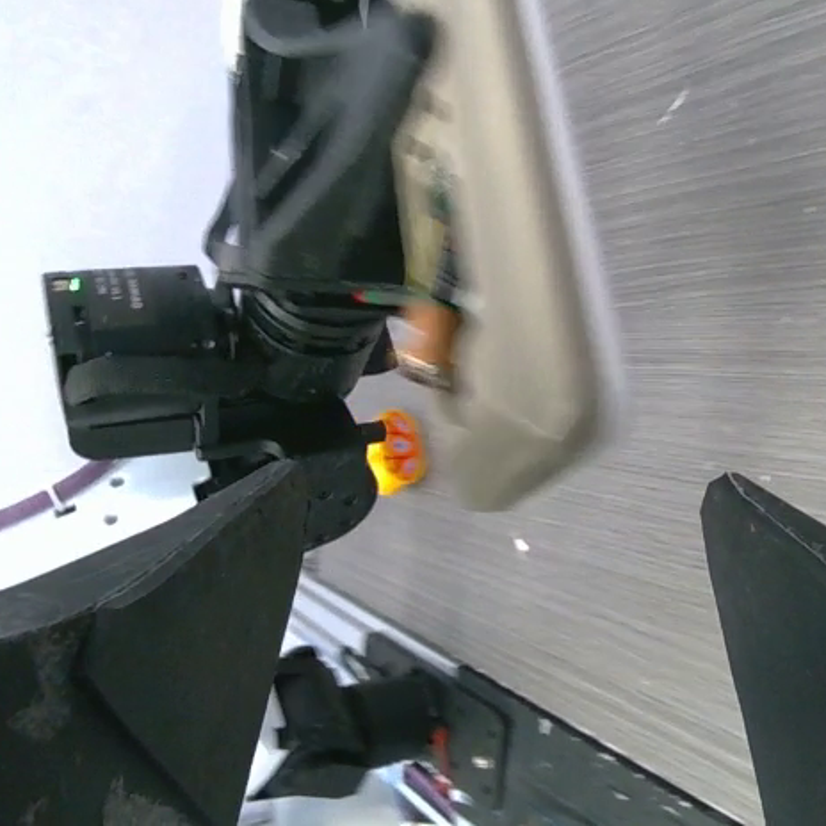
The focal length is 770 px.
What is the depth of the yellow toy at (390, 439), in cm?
63.2
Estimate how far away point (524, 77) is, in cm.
13.7
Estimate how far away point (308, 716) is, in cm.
50.3
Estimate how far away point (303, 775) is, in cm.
48.9
